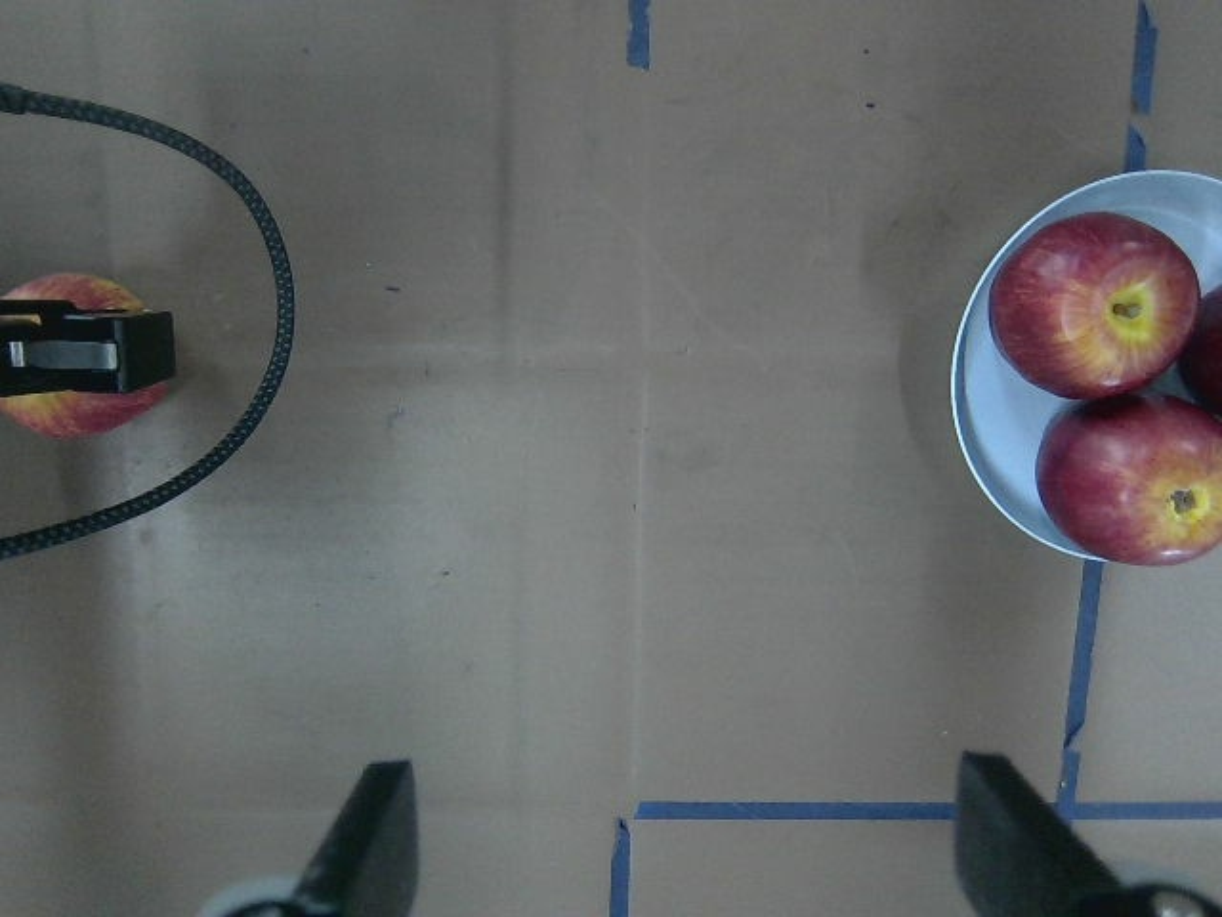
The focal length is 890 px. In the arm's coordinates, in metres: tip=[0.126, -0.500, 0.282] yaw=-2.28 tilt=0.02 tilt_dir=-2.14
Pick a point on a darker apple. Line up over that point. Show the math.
Darker apple: at (1127, 463)
Going straight down, the gripper lands at: (631, 520)
Offset right in the picture ≈ 0.210 m
Offset up in the picture ≈ 0.030 m
Picture right, in the arm's axes = (cos(yaw), sin(yaw)) = (cos(-2.28), sin(-2.28)) = (-0.651, -0.759)
Picture up, in the arm's axes = (-sin(yaw), cos(yaw)) = (0.759, -0.651)
Move = offset right × picture right + offset up × picture up = 0.210 × (-0.651, -0.759) + 0.030 × (0.759, -0.651) = (-0.114, -0.179) m
Target = tip + move = (0.126, -0.500) + (-0.114, -0.179) = (0.012, -0.679) m
Length of the move = √((-0.114)² + (-0.179)²) = 0.212 m
Lined up to begin with (within 0.02 m)? 0.212 ≥ 0.02, so no
